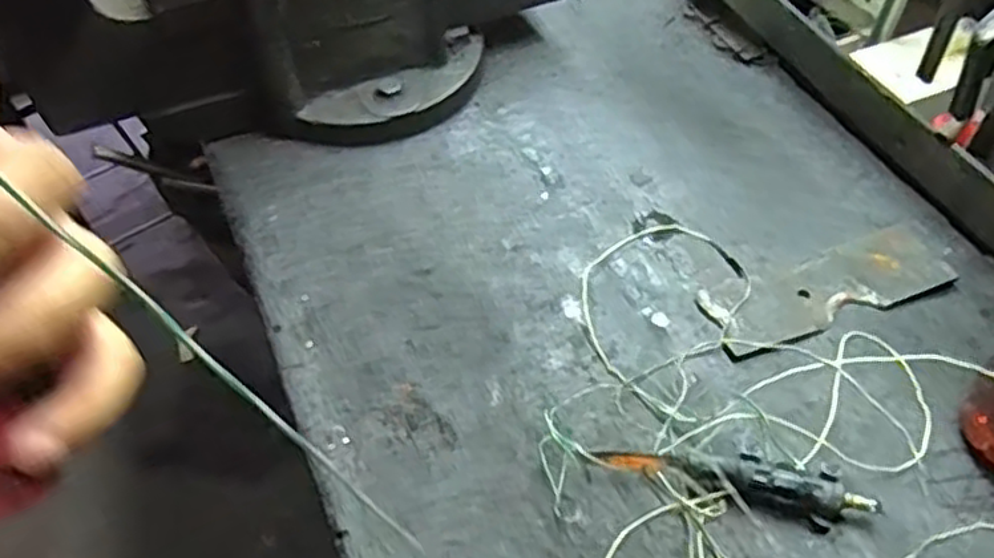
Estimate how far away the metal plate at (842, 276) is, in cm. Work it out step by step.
Endpoints: (706, 315), (925, 241)
Physical span ≈ 19.3 cm
Span in the image = √((925 − 706)² + (315 − 241)²) = 231 px
Focal length ≈ 800 px
Distance = focal length × physical span / span in the image = 800 × 19.3 / 231 = 66.8 cm
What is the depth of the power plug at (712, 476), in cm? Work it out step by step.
Endpoints: (590, 453), (880, 512)
Physical span ≈ 20.3 cm
Span in the image = √((880 − 590)² + (512 − 453)²) = 296 px
Distance = focal length × physical span / span in the image = 800 × 20.3 / 296 = 54.9 cm
